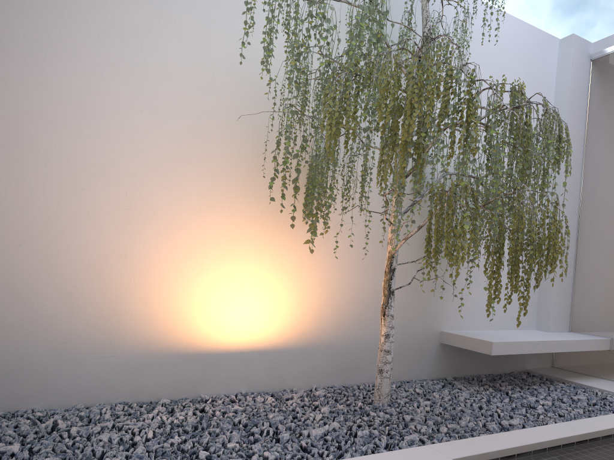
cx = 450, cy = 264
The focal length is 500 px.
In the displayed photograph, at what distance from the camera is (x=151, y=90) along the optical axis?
10.0 ft

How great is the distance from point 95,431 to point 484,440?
6.37 feet

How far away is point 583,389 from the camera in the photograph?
4.36m

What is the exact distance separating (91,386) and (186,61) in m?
2.03

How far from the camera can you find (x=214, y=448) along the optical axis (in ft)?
7.70

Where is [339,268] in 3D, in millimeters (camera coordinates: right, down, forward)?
(-825, 35, 3808)

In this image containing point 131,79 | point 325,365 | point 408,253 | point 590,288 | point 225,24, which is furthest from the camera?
point 590,288

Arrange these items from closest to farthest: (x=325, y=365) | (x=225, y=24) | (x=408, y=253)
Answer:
(x=225, y=24) < (x=325, y=365) < (x=408, y=253)

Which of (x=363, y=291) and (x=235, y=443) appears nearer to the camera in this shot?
(x=235, y=443)

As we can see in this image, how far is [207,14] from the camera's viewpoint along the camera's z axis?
10.6 ft

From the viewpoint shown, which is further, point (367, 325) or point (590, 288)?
point (590, 288)

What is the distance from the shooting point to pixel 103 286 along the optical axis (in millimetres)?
2946

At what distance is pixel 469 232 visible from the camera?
8.98 ft

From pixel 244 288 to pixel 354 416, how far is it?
3.81 feet

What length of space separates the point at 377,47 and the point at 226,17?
1.16m

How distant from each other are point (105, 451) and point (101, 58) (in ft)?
7.18

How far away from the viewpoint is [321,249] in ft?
12.2

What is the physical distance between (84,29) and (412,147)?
2055mm

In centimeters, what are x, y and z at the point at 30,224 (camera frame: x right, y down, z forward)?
(-228, -21, 275)

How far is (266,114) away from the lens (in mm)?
3462

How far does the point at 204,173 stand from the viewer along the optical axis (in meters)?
3.24

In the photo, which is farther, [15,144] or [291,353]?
[291,353]

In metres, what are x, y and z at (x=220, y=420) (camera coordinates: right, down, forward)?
(-1.25, 0.87, 2.80)
